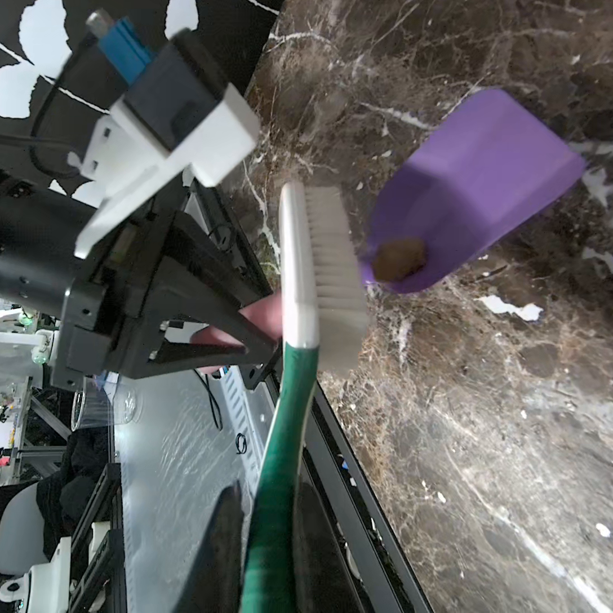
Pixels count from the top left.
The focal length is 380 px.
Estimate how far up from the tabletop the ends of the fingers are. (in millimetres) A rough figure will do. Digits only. 156
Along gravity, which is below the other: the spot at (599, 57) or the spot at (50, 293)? spot at (599, 57)
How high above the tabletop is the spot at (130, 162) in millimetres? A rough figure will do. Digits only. 189
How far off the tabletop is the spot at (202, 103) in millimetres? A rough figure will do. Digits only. 174
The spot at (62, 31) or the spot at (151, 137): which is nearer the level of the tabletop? spot at (151, 137)
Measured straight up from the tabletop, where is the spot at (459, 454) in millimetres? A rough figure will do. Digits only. 0
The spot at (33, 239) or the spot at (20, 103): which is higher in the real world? spot at (20, 103)
